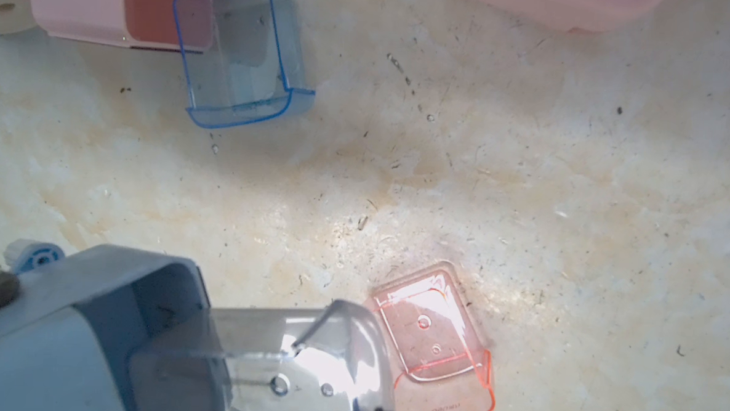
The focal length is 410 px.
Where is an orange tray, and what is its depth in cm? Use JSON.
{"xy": [433, 358], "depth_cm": 22.0}
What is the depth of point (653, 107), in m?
0.164
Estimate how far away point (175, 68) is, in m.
0.222
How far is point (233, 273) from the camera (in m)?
0.246
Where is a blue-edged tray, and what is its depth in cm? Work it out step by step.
Pixel: (240, 45)
Opposite edges: (182, 61), (298, 36)
Apparent span = sqrt((298 - 182)^2 + (61 - 36)^2) = 119 px
Actual span: about 5.7 cm
Depth = focal length * actual span / apparent span = 410 * 5.7 / 119 = 19.6 cm
